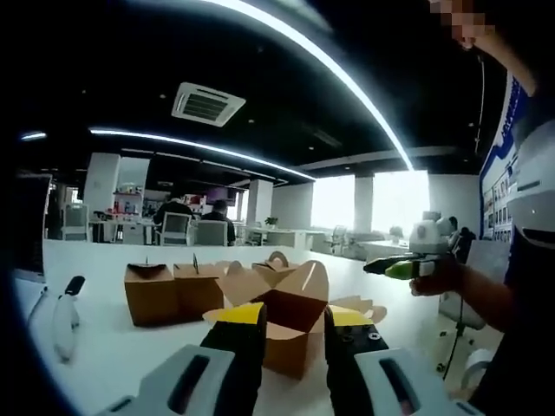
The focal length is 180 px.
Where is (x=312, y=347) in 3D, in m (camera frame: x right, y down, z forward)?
(0.026, 0.153, 0.190)

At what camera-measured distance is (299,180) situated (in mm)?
5503

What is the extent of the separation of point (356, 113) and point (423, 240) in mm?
2915

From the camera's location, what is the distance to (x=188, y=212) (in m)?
2.501

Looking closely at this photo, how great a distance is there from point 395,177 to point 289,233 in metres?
3.040

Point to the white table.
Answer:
[113, 351]

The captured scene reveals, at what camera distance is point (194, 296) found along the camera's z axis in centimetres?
27.4

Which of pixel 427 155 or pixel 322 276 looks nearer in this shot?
pixel 322 276

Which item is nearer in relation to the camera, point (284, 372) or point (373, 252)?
point (284, 372)

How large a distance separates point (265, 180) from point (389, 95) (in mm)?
4325

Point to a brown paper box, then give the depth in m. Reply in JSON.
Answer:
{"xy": [296, 303], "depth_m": 0.273}

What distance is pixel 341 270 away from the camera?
30.22 inches

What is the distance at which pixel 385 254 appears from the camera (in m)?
2.262

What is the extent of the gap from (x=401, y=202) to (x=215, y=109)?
14.182 feet

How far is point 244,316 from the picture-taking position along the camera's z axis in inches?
3.62

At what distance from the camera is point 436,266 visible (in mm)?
191

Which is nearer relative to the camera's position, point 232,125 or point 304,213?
point 232,125

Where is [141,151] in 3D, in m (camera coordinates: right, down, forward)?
(-3.965, -1.928, 3.349)

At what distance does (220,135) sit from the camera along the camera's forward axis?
3248 mm
